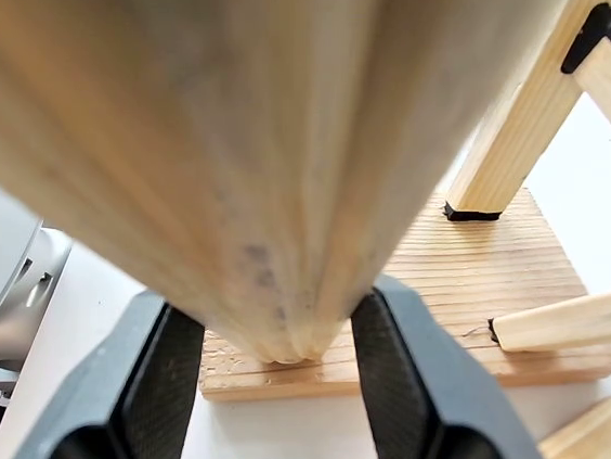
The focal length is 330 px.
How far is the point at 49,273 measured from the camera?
0.744 feet

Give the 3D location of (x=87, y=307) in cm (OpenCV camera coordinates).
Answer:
(-15.2, 5.4, 21.9)

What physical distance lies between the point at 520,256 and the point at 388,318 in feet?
0.604

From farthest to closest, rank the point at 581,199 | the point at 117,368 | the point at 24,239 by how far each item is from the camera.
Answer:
the point at 581,199 → the point at 24,239 → the point at 117,368

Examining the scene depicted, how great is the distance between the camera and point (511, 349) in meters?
0.162

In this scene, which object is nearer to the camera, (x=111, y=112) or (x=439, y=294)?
(x=111, y=112)

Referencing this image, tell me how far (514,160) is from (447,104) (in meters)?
0.182

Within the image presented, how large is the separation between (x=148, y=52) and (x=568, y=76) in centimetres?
19.0

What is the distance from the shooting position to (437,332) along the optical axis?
0.065m

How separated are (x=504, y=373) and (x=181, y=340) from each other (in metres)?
0.157

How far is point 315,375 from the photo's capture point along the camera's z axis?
0.490 feet

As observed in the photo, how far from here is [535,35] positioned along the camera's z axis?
0.124 feet

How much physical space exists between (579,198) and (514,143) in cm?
13.8

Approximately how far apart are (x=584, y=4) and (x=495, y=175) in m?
0.082

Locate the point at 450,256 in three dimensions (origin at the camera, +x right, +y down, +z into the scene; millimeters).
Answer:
(83, 16, 193)

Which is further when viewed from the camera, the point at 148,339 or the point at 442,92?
the point at 148,339

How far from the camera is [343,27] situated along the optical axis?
0.105 feet

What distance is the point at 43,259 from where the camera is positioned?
0.222 m

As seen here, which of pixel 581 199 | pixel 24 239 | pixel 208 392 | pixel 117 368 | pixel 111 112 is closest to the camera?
pixel 111 112

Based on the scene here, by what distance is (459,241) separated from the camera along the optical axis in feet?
0.700

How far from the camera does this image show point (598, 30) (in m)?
0.138

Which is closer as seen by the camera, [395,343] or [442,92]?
[442,92]

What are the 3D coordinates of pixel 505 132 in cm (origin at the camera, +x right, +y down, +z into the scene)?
(10.2, -4.9, 17.9)
